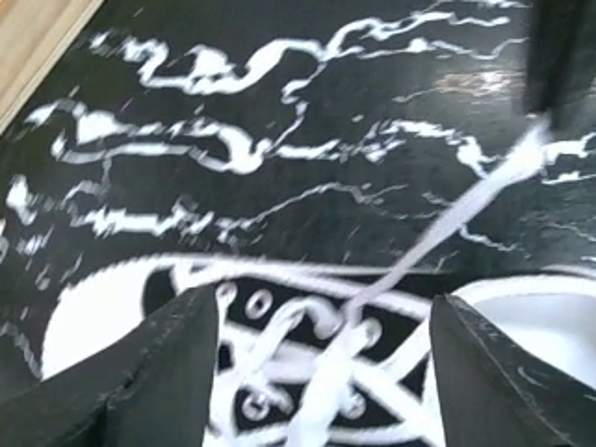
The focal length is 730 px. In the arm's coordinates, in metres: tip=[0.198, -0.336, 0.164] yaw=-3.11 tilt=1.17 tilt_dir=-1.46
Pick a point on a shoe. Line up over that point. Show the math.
Shoe: pixel (322, 408)
Where the gripper would land: (369, 355)
Offset right in the picture ≈ -0.015 m
Offset up in the picture ≈ -0.016 m
Picture right, in the arm's axes = (cos(yaw), sin(yaw)) = (cos(-3.11), sin(-3.11)) = (-1.000, -0.032)
Picture up, in the arm's axes = (-sin(yaw), cos(yaw)) = (0.032, -1.000)
Move = offset right × picture right + offset up × picture up = -0.015 × (-1.000, -0.032) + (-0.016) × (0.032, -1.000) = (0.014, 0.016) m
Goal = tip + move = (0.198, -0.336) + (0.014, 0.016) = (0.212, -0.320) m
Length of the move = √(0.014² + 0.016²) = 0.021 m
Lined up before the move (within 0.02 m)? 0.021 ≥ 0.02, so no
